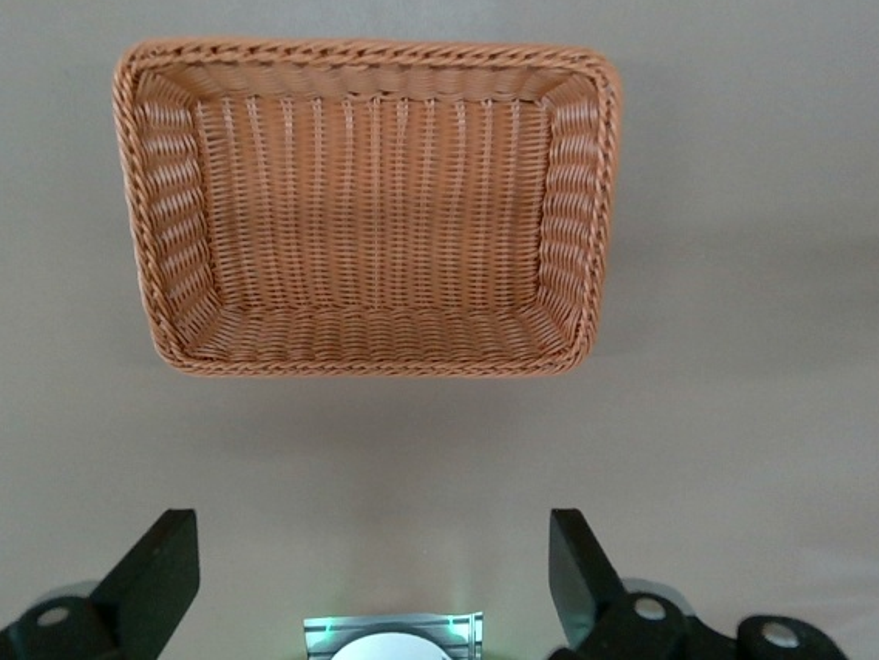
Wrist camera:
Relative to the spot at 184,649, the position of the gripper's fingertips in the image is higher.
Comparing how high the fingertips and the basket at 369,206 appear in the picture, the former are lower.
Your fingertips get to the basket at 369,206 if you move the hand 2.5 centimeters to the left, 10.6 centimeters up and 32.9 centimeters forward.
